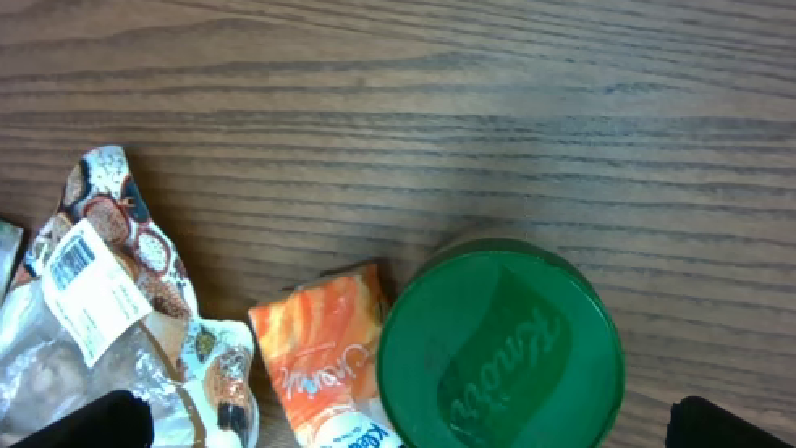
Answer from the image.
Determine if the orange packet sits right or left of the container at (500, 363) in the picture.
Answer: Left.
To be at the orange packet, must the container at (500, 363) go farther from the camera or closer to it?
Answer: Farther.
